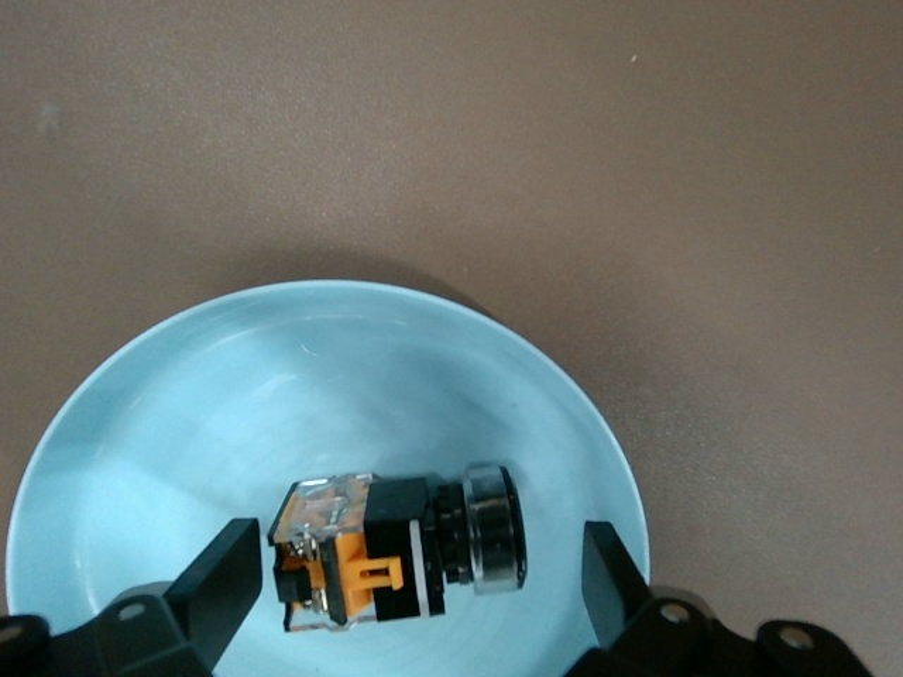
Aligning the claw with the blue plate located at (170, 423) in the gripper's frame takes 7.5 centimetres to the left and 3.8 centimetres up.
Distance from the claw tips to the orange switch located at (398, 547) is estimated at 2.4 centimetres.
